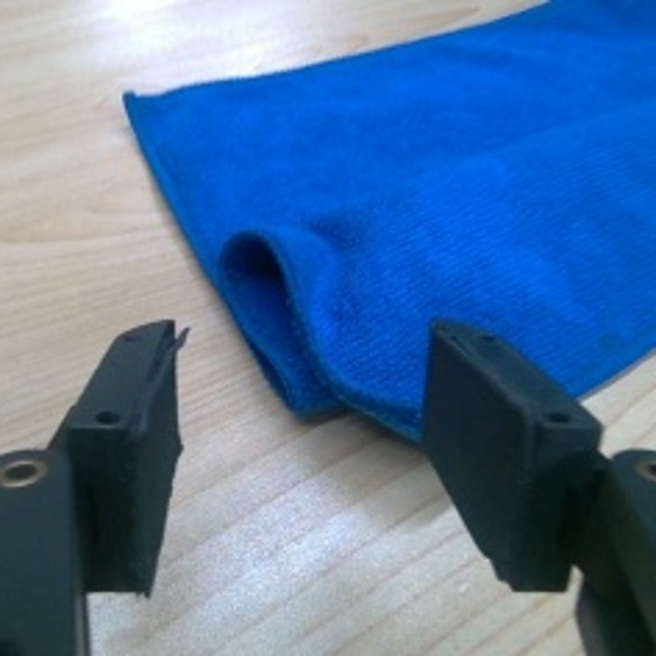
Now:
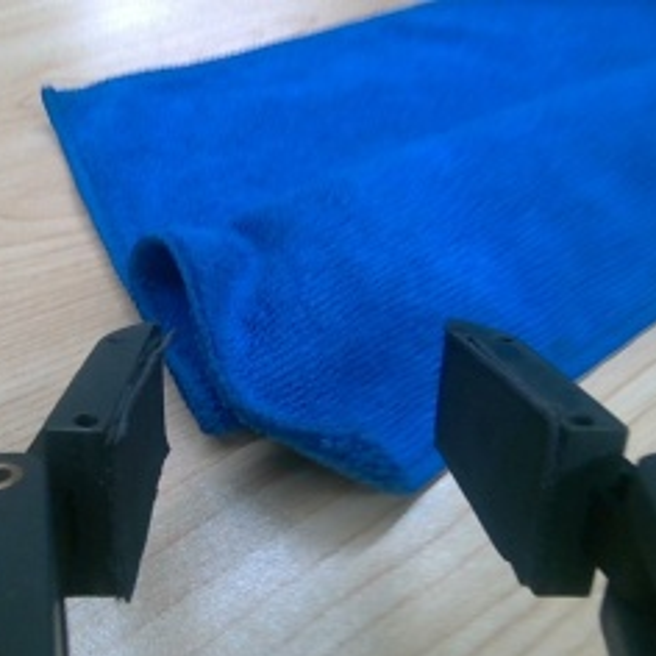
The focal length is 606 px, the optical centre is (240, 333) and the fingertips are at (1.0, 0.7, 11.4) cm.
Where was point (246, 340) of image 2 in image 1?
[333, 328]
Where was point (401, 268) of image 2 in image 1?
[468, 268]
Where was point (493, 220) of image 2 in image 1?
[546, 228]
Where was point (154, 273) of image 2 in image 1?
[244, 265]
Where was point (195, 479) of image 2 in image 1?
[279, 451]
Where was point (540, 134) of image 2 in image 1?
[583, 153]
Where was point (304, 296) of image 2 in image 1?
[385, 290]
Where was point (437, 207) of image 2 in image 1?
[496, 214]
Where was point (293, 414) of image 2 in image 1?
[378, 394]
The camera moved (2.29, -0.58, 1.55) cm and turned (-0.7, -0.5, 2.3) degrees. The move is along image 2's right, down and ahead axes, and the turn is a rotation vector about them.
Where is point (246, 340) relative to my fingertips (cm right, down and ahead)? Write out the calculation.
In image 1: (333, 328)
Lens distortion: small
With the camera's turn undone = (333, 328) rotated by (0.7, 0.5, -2.3) degrees = (338, 317)
Parallax in x = 338 - 246 = 92 px
Pixels from centre = 338 - 240 = 98 px
Depth = (focal length * move right - pixels from centre * move ahead) / parallax = (606 * 2.29 - 98 * 1.55) / 92 = (1387.74 - 151.9) / 92 = 1235.84 / 92 = 13.4 cm
Right of the camera = (x - centre x) * depth / focal length = (246 - 240) * 13.4 / 606 = 0.1 cm
Down from the camera = (y - centre y) * depth / focal length = (340 - 333) * 13.4 / 606 = 0.2 cm
From the fingertips = (right, down, depth) - fingertips = (0.1, 0.2, 13.4) - (1.0, 0.7, 11.4) = (-0.9, -0.5, 2.0) cm
Between the fingers? no
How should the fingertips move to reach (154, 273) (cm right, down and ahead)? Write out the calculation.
In image 1: (244, 265)
Lens distortion: small
With the camera's turn undone = (244, 265) rotated by (0.7, 0.5, -2.3) degrees = (246, 257)
Parallax in x = 246 - 154 = 92 px
Pixels from centre = 246 - 240 = 6 px
Depth = (focal length * move right - pixels from centre * move ahead) / parallax = (606 * 2.29 - 6 * 1.55) / 92 = (1387.74 - 9.3) / 92 = 1378.44 / 92 = 15.0 cm
Right of the camera = (x - centre x) * depth / focal length = (154 - 240) * 15.0 / 606 = -2.1 cm
Down from the camera = (y - centre y) * depth / focal length = (273 - 333) * 15.0 / 606 = -1.5 cm
From the fingertips = (right, down, depth) - fingertips = (-2.1, -1.5, 15.0) - (1.0, 0.7, 11.4) = (-3.1, -2.2, 3.6) cm
Between the fingers? no
